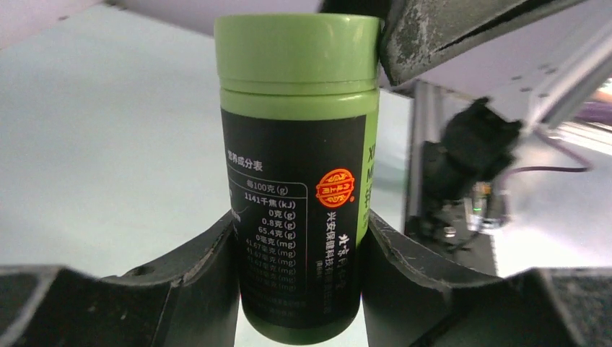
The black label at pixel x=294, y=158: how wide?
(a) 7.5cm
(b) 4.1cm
b

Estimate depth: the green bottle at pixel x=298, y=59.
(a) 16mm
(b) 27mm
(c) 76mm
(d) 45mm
c

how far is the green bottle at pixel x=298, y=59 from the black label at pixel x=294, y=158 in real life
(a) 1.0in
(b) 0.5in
a

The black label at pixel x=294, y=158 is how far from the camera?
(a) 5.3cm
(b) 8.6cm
b

